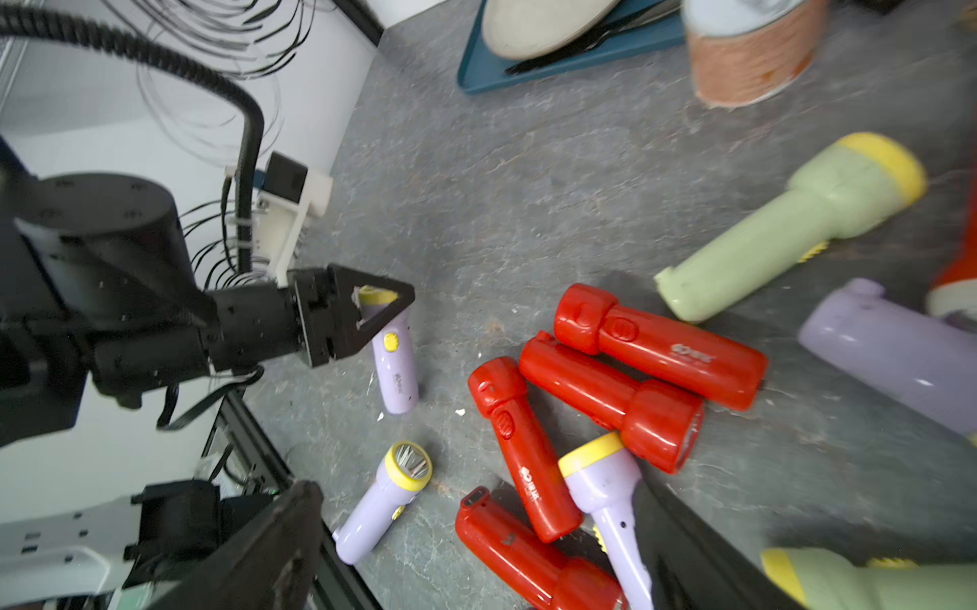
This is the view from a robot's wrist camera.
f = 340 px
the lilac torch seen at [392, 341] ahead of fingertips along the tool axis - 0.21 m
lateral correction for the lilac flashlight seen at [405, 466] - Left: 0.07 m
the lilac torch seen at [392, 341] left-right relation to gripper - Left
